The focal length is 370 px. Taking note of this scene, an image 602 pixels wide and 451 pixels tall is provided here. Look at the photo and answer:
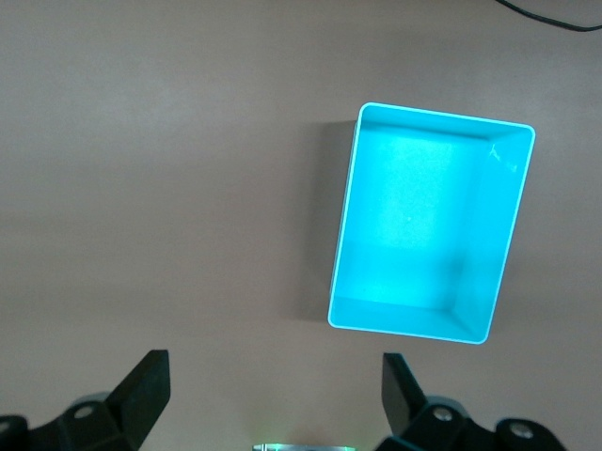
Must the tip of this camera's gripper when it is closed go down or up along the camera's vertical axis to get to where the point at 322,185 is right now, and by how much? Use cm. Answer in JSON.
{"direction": "up", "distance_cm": 12.8}

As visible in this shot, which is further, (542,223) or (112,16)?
(542,223)

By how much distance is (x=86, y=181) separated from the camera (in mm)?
600

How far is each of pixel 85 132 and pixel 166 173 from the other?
0.475ft

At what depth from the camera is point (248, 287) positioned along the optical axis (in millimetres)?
631

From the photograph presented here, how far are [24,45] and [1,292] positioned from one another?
0.415 meters

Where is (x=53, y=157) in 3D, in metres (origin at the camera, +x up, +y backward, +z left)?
(0.115, -0.592, 0.411)

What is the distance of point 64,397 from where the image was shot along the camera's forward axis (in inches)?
26.23

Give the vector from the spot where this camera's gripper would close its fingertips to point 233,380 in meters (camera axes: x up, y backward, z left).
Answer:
(-0.220, -0.497, 0.116)

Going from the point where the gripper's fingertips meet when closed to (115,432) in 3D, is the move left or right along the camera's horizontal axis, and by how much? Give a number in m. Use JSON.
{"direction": "left", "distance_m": 0.039}

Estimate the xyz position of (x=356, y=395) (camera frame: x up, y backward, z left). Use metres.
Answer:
(-0.310, -0.667, -0.097)

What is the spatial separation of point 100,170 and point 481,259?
2.085 feet

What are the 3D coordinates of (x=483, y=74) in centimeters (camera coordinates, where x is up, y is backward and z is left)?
(24.3, -57.4, -28.6)

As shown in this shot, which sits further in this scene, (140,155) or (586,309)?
(586,309)

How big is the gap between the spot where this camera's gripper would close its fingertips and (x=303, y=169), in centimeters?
46.1

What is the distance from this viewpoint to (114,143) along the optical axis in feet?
1.933

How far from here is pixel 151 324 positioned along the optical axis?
0.642 metres

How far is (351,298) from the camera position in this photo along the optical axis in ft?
2.093

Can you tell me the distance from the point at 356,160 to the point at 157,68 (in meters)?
0.349

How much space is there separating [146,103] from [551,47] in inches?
25.50

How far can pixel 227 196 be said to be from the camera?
60.5 cm

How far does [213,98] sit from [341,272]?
1.173 feet

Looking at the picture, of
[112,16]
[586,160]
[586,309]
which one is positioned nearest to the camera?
[112,16]

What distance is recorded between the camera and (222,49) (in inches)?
22.26

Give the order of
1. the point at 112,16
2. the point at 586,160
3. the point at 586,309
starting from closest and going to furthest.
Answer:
1. the point at 112,16
2. the point at 586,160
3. the point at 586,309

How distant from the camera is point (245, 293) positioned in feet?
2.077
